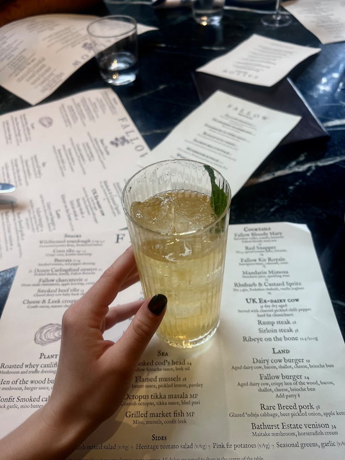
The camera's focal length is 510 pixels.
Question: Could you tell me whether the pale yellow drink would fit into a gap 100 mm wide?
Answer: yes

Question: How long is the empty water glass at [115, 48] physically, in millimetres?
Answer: 93 mm

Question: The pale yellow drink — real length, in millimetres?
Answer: 132 mm

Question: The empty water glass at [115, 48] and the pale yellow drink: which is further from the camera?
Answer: the empty water glass

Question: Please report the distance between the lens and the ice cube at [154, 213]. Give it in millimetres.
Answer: 371 mm

